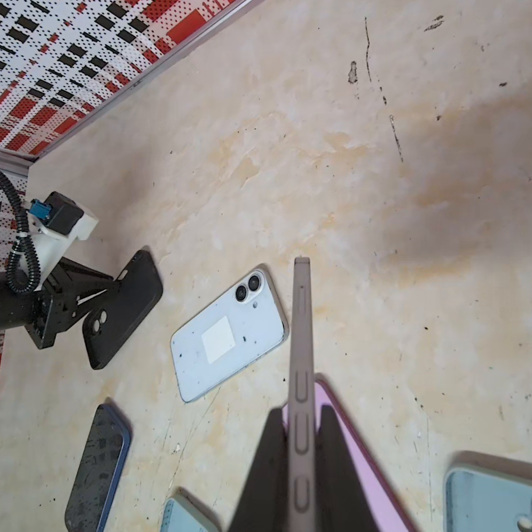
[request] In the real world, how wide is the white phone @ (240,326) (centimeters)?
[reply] Approximately 7.2 centimetres.
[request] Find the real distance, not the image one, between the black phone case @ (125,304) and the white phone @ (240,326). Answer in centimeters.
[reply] Approximately 19.4 centimetres.
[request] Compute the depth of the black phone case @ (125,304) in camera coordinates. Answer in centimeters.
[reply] Approximately 45.1 centimetres.
